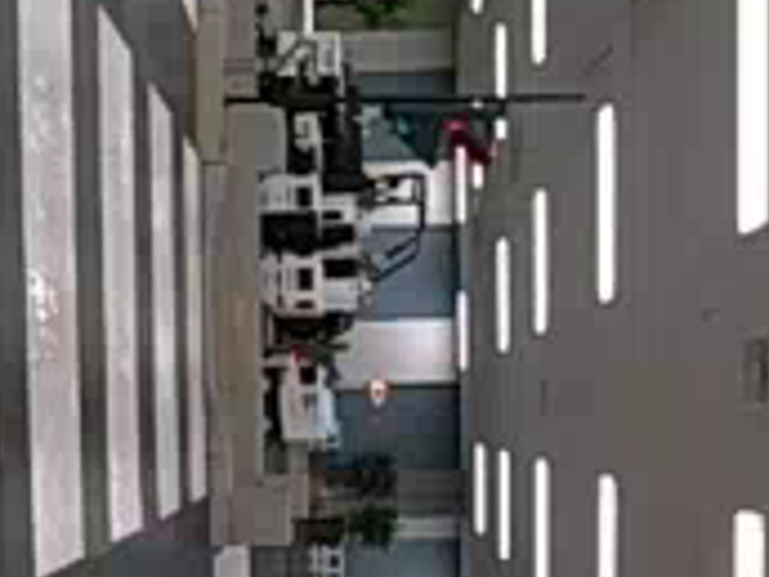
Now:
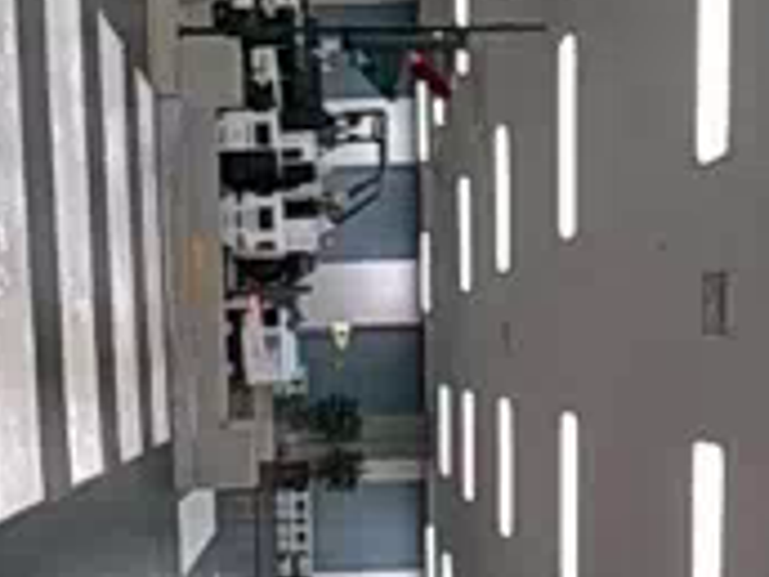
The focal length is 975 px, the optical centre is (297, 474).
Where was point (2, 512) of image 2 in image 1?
[43, 569]
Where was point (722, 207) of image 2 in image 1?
[764, 277]
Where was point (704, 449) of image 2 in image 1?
[746, 520]
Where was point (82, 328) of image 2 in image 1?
[126, 387]
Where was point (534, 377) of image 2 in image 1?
[571, 438]
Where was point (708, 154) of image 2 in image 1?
[749, 224]
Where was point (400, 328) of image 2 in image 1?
[435, 386]
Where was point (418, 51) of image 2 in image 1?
[457, 118]
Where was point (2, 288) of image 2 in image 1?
[51, 350]
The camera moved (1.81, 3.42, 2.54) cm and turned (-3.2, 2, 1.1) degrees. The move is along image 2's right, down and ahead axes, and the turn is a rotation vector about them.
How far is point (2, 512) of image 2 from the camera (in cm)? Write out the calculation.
Same point in image 1: (43, 569)
Lens distortion: small
Without the rotation = (43, 569) rotated by (3.2, -2, -1.1) degrees = (9, 520)
Shift in y = 520 - 512 = 8 px, too small to triangulate
Estimated depth ≈ 320.5 cm
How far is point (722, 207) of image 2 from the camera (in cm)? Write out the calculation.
Same point in image 1: (764, 277)
Lens distortion: small
Without the rotation = (764, 277) rotated by (3.2, -2, -1.1) degrees = (724, 215)
Shift in y = 215 - 207 = 8 px, too small to triangulate
Estimated depth ≈ 391.4 cm
